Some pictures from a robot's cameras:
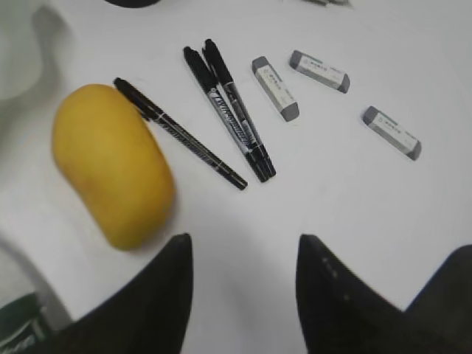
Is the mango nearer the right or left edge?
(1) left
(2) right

1

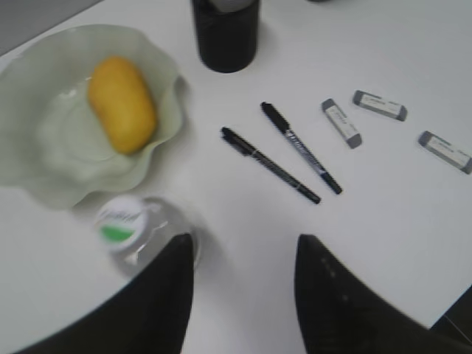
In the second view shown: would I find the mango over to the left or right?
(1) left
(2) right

1

